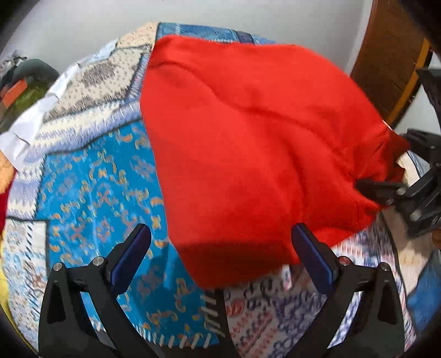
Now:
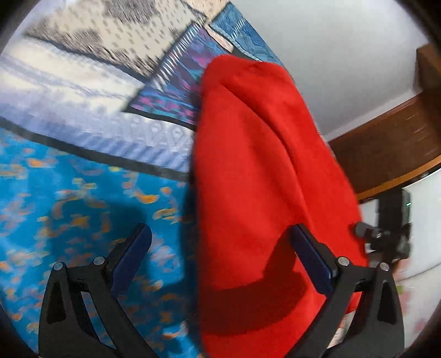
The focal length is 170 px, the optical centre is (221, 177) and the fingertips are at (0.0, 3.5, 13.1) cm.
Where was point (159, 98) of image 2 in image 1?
[133, 102]
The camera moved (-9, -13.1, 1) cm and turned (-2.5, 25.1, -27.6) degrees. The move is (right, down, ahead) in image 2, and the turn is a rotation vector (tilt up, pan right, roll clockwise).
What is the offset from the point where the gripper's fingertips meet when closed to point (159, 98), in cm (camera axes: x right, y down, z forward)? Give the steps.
Match in image 1: (133, 102)
Lens distortion: too large to triangulate
Depth ≈ 14.3 cm
Right of the camera ≈ -6.0 cm
Down from the camera ≈ -7.7 cm
From the fingertips = (right, down, depth) - fingertips = (-6.0, -7.7, 14.3) - (0.0, 3.5, 13.1) = (-6.0, -11.2, 1.2) cm
Between the fingers? no
